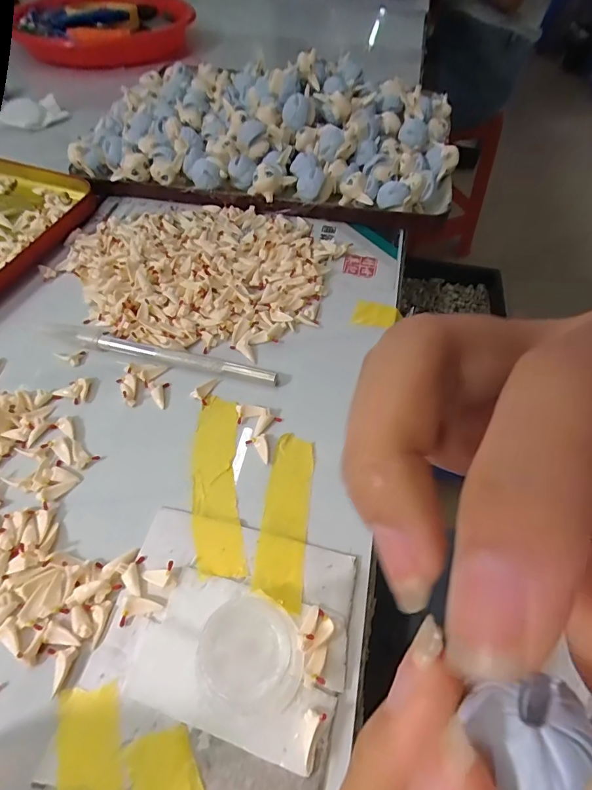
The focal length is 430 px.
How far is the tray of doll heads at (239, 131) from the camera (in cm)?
36.7
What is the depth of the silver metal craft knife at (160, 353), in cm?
24.1
